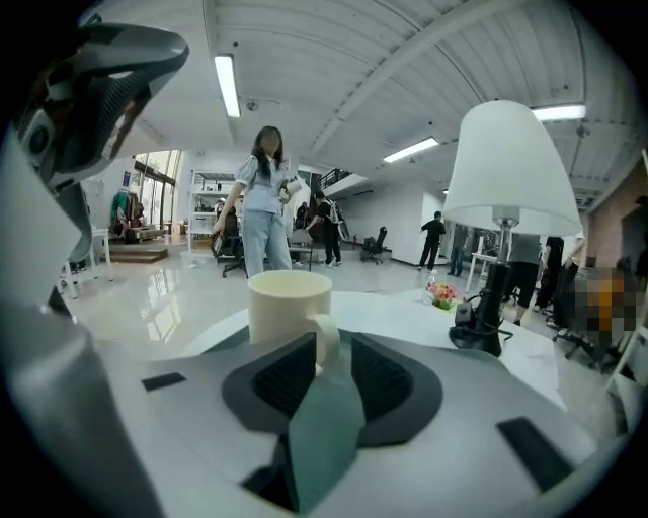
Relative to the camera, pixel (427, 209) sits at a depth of 4.35 m.
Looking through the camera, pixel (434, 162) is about 3.06 m away.
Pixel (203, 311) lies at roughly 1.24 m from the camera.
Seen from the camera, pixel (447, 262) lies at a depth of 5.28 m.
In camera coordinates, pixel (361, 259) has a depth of 4.90 m.
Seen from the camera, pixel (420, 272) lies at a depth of 3.92 m.
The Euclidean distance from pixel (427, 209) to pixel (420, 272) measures 2.13 m.
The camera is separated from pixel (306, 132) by 2.78 m.
